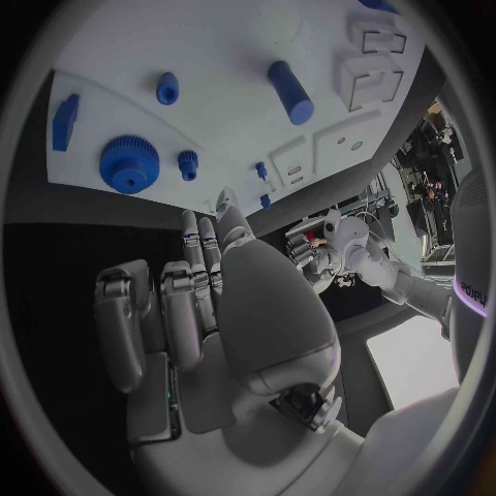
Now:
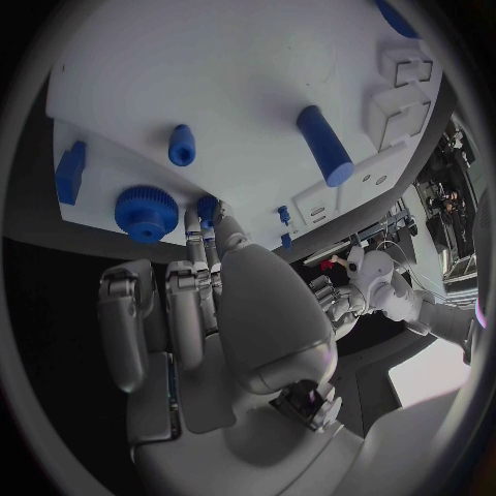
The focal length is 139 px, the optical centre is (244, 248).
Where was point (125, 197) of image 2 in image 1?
[111, 147]
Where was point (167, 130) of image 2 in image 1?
[155, 77]
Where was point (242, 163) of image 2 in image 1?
[219, 111]
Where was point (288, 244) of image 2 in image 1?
[268, 205]
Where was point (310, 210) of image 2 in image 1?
[287, 168]
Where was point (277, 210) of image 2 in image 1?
[255, 166]
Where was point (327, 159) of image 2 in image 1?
[289, 99]
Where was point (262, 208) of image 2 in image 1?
[241, 162]
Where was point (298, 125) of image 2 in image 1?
[269, 77]
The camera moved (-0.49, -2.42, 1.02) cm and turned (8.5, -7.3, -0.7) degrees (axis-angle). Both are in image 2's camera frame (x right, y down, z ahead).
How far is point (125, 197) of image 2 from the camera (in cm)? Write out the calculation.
In image 1: (111, 147)
Lens distortion: too large to triangulate
Depth by eye ≈ 8.4 cm
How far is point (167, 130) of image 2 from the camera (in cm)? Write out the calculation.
In image 1: (155, 77)
Lens distortion: too large to triangulate
Depth by eye ≈ 5.4 cm
